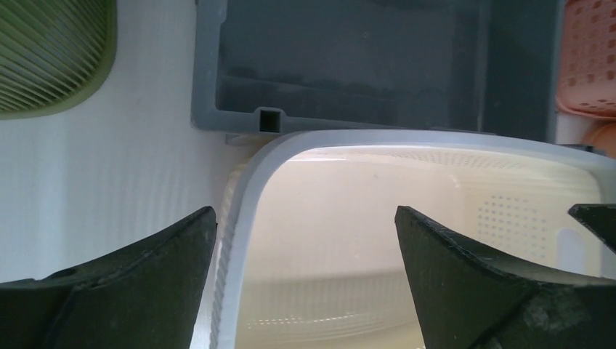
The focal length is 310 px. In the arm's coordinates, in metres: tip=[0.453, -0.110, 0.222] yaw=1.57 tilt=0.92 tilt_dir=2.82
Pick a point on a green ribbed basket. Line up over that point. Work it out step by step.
Green ribbed basket: pixel (57, 32)
Where the gripper would land: (237, 187)
Error right in the image ≈ -0.136 m
Error up in the image ≈ 0.118 m
Image right, in the arm's axes = (cos(yaw), sin(yaw)) = (cos(1.57), sin(1.57)) = (0.001, 1.000)
Image up, in the arm's axes = (-sin(yaw), cos(yaw)) = (-1.000, 0.001)
Move = error right × image right + error up × image up = -0.136 × (0.001, 1.000) + 0.118 × (-1.000, 0.001) = (-0.118, -0.136) m
New position = tip + move = (0.453, -0.110) + (-0.118, -0.136) = (0.335, -0.246) m
Length of the move = √((-0.118)² + (-0.136)²) = 0.180 m
Already lined up (within 0.02 m)? 0.180 ≥ 0.02, so no
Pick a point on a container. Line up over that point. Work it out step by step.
Container: pixel (317, 65)
Where the gripper would land: (237, 187)
Error right in the image ≈ 0.094 m
Error up in the image ≈ 0.141 m
Image right, in the arm's axes = (cos(yaw), sin(yaw)) = (cos(1.57), sin(1.57)) = (0.001, 1.000)
Image up, in the arm's axes = (-sin(yaw), cos(yaw)) = (-1.000, 0.001)
Move = error right × image right + error up × image up = 0.094 × (0.001, 1.000) + 0.141 × (-1.000, 0.001) = (-0.141, 0.094) m
New position = tip + move = (0.453, -0.110) + (-0.141, 0.094) = (0.312, -0.016) m
Length of the move = √((-0.141)² + 0.094²) = 0.169 m
Already lined up (within 0.02 m)? 0.169 ≥ 0.02, so no
